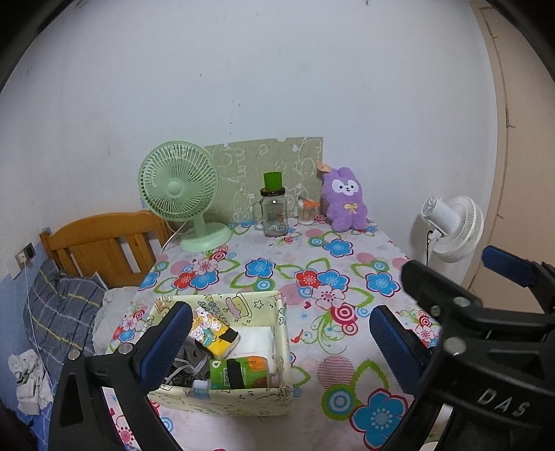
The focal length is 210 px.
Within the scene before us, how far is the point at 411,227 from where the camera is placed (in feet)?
2.78

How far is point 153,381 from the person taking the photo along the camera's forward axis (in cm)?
6.1

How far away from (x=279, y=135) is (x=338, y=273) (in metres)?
0.47

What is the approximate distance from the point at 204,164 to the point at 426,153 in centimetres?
84.4

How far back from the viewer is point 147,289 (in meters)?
0.46

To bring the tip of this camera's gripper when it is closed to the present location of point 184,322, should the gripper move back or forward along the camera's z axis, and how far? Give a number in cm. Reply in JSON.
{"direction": "back", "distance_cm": 3.1}

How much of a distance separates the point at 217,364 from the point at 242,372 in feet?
0.11

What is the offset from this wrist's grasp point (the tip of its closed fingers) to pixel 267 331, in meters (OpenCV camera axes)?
(-0.019, 0.100, 0.174)

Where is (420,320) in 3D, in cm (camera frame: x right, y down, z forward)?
(26.8, 14.7, 32.2)

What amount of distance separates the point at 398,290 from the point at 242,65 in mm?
774

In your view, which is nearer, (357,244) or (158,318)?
(158,318)

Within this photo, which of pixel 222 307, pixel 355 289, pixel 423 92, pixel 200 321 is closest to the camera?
pixel 200 321

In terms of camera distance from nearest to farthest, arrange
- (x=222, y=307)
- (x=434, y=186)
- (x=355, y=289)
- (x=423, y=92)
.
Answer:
1. (x=222, y=307)
2. (x=355, y=289)
3. (x=423, y=92)
4. (x=434, y=186)

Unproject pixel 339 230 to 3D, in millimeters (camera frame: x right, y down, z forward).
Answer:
(186, -38, 652)

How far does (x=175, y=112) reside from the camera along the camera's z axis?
553mm

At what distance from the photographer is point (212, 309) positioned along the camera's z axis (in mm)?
301

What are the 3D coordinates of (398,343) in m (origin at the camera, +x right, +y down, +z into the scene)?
(0.052, 0.044, 0.075)

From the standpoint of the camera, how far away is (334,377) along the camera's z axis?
261 millimetres

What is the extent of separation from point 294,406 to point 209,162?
0.52 meters

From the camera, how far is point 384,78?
535mm

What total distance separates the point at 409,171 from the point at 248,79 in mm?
695

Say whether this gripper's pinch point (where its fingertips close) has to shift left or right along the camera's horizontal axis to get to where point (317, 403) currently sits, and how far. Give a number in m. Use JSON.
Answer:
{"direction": "right", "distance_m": 0.052}

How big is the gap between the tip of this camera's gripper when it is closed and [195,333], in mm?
185

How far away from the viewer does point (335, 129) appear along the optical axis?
25.07 inches

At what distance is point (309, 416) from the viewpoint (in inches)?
8.28

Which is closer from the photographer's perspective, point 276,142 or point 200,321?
point 200,321

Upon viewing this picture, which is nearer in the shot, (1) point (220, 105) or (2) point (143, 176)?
(2) point (143, 176)
